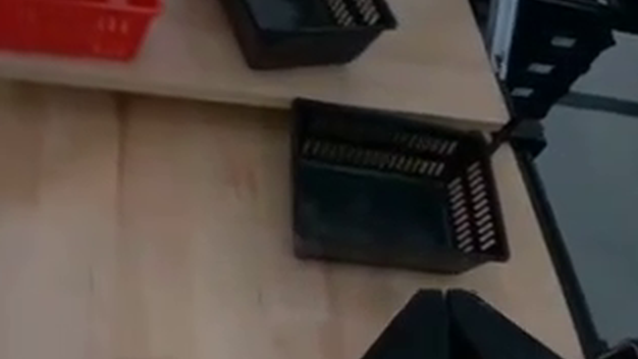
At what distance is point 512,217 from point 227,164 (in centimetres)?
24.3

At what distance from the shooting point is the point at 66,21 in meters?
0.421

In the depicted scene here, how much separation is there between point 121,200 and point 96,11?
12.0 cm

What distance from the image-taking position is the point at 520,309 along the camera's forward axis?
1.637ft

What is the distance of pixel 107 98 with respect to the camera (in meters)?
0.493

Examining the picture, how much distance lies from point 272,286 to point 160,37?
192 millimetres

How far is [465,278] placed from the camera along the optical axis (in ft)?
1.638

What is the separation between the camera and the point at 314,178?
0.504 metres

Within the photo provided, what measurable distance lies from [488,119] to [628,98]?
1.933 m

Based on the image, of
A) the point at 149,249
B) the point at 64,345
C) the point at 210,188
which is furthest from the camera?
the point at 210,188

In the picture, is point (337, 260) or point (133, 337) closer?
point (133, 337)

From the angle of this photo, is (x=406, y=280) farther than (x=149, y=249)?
Yes

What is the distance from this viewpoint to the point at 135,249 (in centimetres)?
43.3

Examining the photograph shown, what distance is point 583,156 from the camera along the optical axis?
195.8 centimetres

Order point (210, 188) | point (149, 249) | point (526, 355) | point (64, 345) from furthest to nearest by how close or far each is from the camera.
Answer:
1. point (210, 188)
2. point (149, 249)
3. point (64, 345)
4. point (526, 355)

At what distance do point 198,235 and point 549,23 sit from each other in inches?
20.10

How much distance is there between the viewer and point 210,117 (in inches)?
20.16

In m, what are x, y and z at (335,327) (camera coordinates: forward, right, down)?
(0.443, 0.012, 0.100)

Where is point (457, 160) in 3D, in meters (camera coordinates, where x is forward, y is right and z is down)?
(0.521, 0.111, -0.015)

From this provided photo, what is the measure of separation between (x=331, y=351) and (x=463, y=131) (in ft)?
0.668

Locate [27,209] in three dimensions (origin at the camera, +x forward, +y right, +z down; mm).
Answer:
(427, -178, 19)

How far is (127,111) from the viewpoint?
49.3 cm
